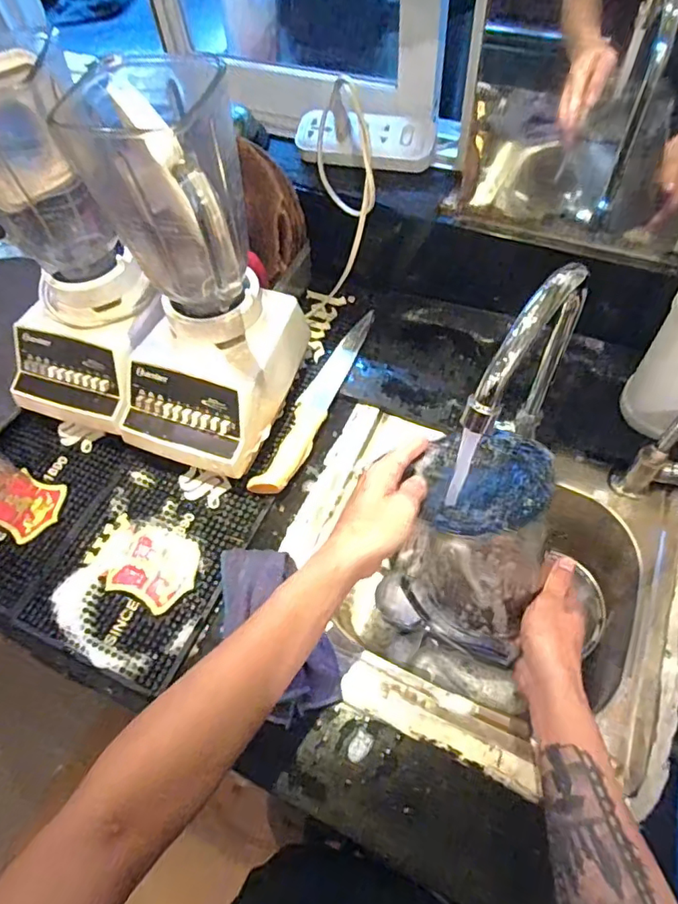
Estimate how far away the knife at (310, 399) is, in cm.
66.6
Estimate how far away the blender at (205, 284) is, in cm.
51.9
